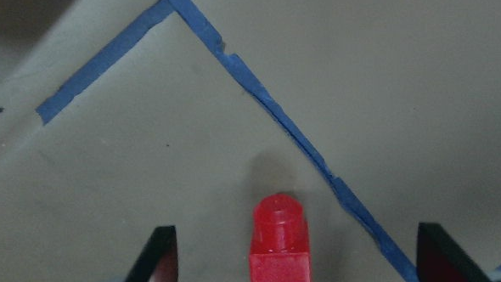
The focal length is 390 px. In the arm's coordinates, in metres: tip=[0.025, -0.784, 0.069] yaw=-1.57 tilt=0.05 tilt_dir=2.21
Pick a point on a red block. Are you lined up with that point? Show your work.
Red block: at (279, 263)
Going straight down, the gripper lands at: (291, 179)
Offset right in the picture ~ -0.007 m
Offset up in the picture ~ -0.032 m
Picture right, in the arm's axes = (cos(yaw), sin(yaw)) = (cos(-1.57), sin(-1.57)) = (0.001, -1.000)
Picture up, in the arm's axes = (-sin(yaw), cos(yaw)) = (1.000, 0.001)
Move = offset right * picture right + offset up * picture up = -0.007 * (0.001, -1.000) + (-0.032) * (1.000, 0.001) = (-0.032, 0.007) m
New position = tip + move = (0.025, -0.784) + (-0.032, 0.007) = (-0.007, -0.777) m
Distance to move = sqrt((-0.032)**2 + 0.007**2) = 0.033 m
Lined up (within 0.02 m)? 0.033 >= 0.02, so no
